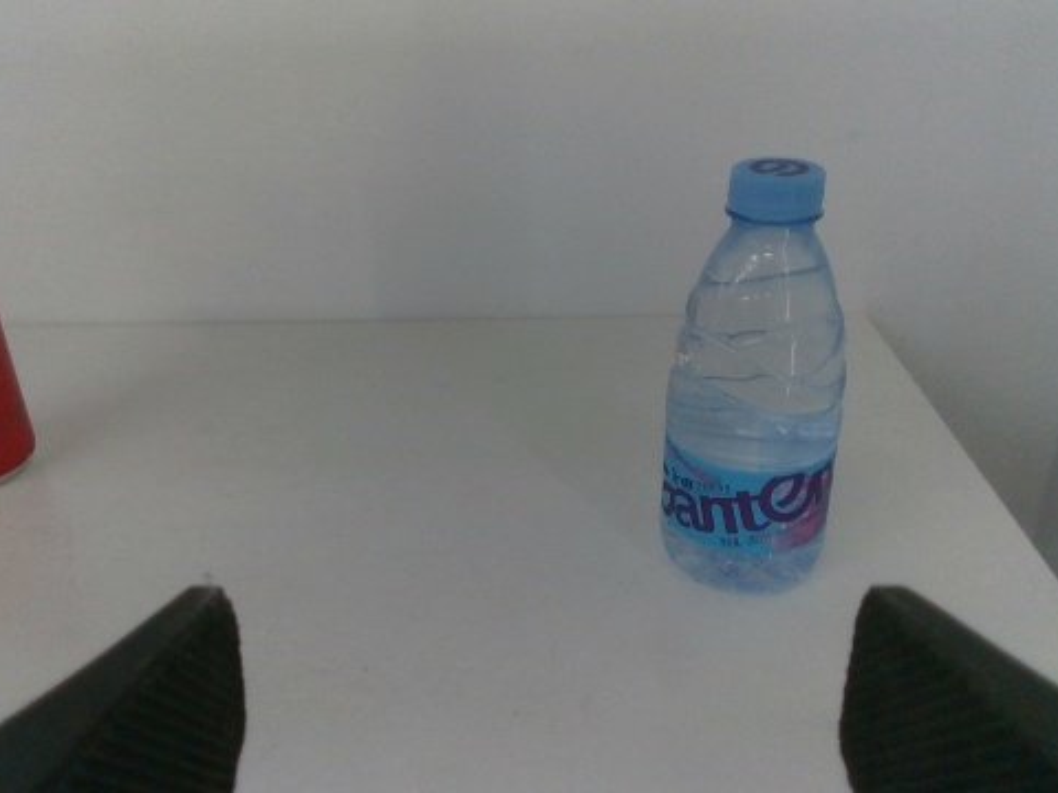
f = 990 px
Q: Judging by the image, how wide do you think the blue cap is?
A: 3.1 cm.
Q: Before the grasp: does the bottle fit within a 4 cm grip aperture? (yes/no)
A: No.
Q: Let me know the length of the bottle.
A: 16.5 cm.
Q: please estimate depth for the blue cap
A: 33.6 cm.
